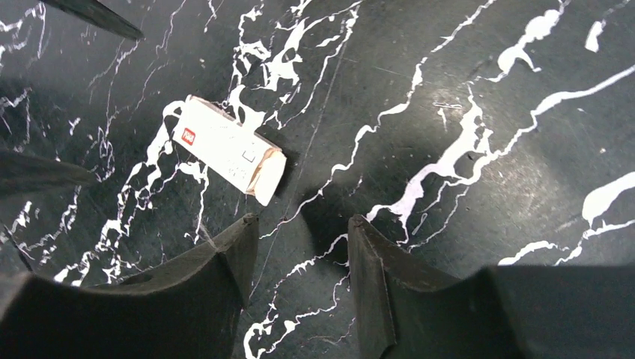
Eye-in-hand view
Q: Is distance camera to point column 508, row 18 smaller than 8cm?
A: nope
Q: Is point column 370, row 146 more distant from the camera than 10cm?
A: yep
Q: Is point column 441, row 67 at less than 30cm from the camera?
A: yep
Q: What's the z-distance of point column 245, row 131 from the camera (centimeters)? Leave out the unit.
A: 17.0
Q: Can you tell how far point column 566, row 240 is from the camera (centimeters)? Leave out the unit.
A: 13.8
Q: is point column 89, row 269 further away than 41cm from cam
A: nope
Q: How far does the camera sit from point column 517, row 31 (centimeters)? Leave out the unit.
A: 13.7
